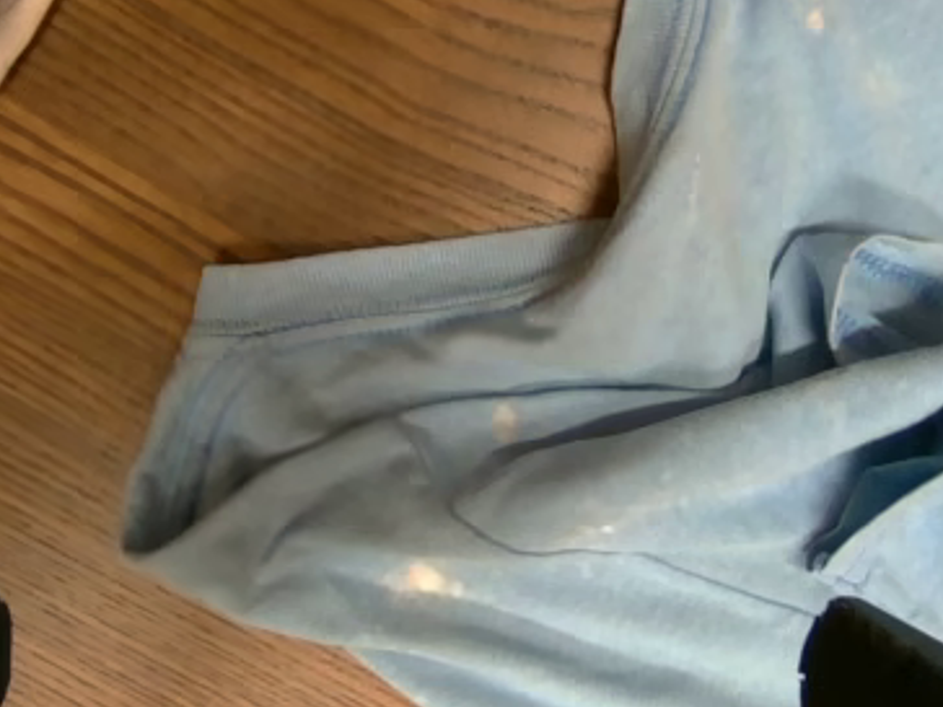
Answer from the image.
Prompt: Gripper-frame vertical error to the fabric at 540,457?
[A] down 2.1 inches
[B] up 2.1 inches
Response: A

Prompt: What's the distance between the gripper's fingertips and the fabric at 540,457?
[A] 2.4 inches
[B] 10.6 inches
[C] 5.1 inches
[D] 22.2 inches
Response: C

